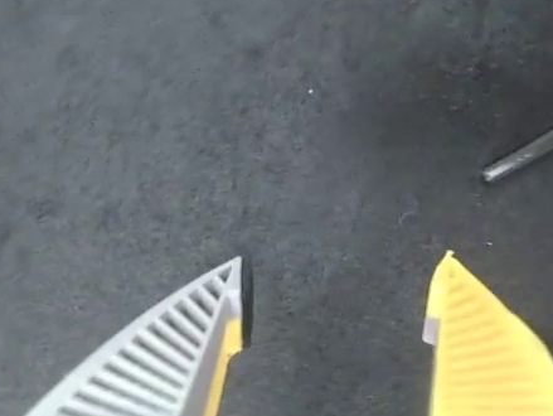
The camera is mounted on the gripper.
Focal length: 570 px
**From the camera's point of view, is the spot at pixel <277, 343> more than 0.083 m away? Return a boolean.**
true

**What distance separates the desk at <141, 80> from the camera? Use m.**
0.164 m

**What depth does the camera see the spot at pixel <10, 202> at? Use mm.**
181 mm

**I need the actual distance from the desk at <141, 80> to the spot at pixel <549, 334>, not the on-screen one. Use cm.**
15.5 cm

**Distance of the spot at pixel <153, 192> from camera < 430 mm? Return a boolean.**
true

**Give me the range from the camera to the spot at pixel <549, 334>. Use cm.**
19.4 cm

